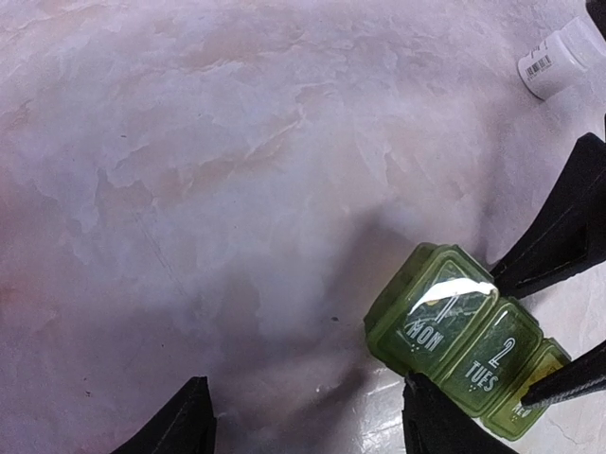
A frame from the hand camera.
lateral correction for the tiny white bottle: right
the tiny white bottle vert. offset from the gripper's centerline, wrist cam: 11.1 cm up
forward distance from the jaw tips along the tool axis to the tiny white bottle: 10.8 cm
